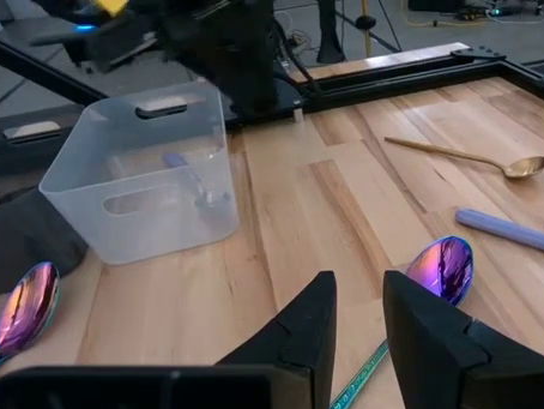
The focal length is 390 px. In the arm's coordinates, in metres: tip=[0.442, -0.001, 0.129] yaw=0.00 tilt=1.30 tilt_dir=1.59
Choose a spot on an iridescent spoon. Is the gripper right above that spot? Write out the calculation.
Iridescent spoon: at (441, 266)
Spot straight below the gripper: below the picture
Gap right in the picture: about 0.055 m
Gap up in the picture: about 0.113 m
Picture right, in the arm's axes = (cos(yaw), sin(yaw)) = (cos(0.00), sin(0.00)) = (1.000, 0.000)
Picture up, in the arm's axes = (-sin(yaw), cos(yaw)) = (0.000, 1.000)
Move = gap right * picture right + gap up * picture up = 0.055 * (1.000, 0.000) + 0.113 * (0.000, 1.000) = (0.055, 0.113) m
Target = tip + move = (0.442, -0.001) + (0.055, 0.113) = (0.497, 0.112) m
Distance to move = sqrt(0.055^2 + 0.113^2) = 0.126 m
Lined up (within 0.02 m)? 0.126 >= 0.02, so no
